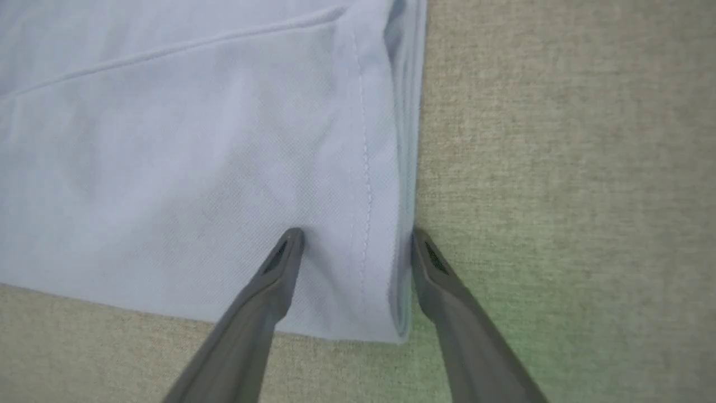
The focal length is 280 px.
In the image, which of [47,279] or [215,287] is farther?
[47,279]

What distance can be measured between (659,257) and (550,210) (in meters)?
0.036

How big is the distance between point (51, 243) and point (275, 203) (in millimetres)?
136

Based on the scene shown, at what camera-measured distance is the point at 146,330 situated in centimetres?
13.0

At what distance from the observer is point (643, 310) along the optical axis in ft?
0.272

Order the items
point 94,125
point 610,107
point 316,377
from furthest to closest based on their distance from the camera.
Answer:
point 94,125
point 316,377
point 610,107

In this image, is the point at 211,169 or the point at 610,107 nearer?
the point at 610,107

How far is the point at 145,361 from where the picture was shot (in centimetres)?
13.1

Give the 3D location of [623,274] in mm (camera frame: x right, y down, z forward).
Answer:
(85, 24, 84)

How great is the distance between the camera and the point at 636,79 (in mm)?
85

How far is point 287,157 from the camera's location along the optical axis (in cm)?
10.6

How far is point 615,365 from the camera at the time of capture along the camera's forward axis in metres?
0.085

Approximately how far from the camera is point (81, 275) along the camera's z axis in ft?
0.443

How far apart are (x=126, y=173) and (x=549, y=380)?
0.192 m

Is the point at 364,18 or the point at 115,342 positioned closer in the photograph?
the point at 364,18

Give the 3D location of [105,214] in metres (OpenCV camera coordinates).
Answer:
(-0.120, 0.007, 0.128)

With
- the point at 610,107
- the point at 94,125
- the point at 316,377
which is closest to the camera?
the point at 610,107

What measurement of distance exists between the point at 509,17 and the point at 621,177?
6.6 cm

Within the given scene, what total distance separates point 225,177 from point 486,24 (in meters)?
0.114

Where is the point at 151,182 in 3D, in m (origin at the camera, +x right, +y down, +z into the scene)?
(-0.091, -0.008, 0.121)

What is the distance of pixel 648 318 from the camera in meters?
0.082

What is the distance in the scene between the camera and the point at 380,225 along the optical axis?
0.306 feet

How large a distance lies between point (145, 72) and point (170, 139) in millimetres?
36
